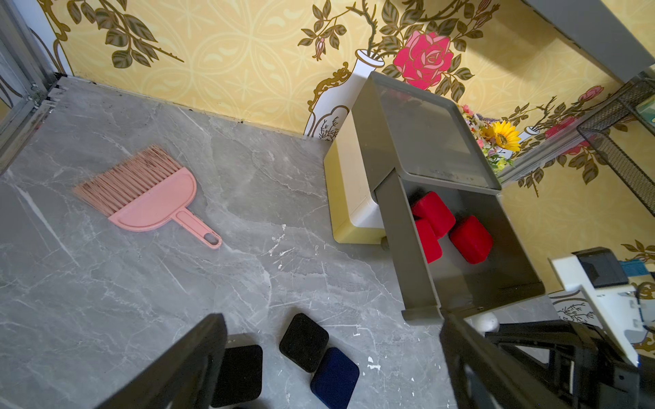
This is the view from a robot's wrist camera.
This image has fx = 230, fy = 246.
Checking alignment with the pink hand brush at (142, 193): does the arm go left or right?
left

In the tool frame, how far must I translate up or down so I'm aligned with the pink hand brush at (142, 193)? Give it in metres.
down: 0.061 m

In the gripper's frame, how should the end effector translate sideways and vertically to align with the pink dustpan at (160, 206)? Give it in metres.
left: 0.255 m / down: 0.078 m

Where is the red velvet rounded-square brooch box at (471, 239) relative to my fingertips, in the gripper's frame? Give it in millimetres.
right: 208 mm / down: 113 mm / forward: 210 mm

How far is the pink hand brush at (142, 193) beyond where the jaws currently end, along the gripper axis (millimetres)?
247 mm

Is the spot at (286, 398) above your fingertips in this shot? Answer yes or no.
no

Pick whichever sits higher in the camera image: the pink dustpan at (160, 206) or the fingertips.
the pink dustpan at (160, 206)

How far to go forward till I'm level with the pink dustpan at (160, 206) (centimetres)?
24.0 cm

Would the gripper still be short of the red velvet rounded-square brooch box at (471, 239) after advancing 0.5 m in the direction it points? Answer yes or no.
no

